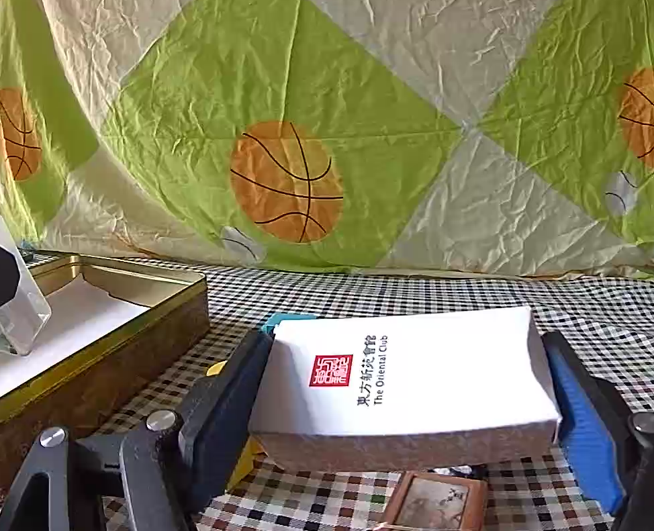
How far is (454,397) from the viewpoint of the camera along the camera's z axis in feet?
0.295

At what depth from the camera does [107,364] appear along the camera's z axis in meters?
0.236

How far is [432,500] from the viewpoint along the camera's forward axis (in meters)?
0.160

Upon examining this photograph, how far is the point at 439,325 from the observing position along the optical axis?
0.357ft

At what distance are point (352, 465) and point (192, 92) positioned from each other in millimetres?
536

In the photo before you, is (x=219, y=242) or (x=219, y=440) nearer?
(x=219, y=440)

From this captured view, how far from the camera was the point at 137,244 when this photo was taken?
0.603 meters

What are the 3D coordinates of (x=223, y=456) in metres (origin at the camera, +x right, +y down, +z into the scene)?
(-0.025, 0.043, 0.084)

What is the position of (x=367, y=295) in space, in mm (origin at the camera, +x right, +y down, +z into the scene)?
(48, 37, 496)

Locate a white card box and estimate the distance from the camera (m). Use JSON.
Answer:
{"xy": [403, 386], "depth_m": 0.097}

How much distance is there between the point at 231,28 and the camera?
486 millimetres

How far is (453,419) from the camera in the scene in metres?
0.086

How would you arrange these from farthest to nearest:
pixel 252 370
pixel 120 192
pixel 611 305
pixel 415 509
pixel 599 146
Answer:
pixel 120 192 > pixel 599 146 > pixel 611 305 > pixel 415 509 > pixel 252 370

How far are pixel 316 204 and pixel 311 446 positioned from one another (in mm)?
454

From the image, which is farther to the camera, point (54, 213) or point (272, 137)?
point (54, 213)

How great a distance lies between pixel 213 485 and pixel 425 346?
63mm

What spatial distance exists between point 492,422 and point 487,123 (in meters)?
0.493

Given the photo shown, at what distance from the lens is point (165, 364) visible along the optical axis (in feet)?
1.004
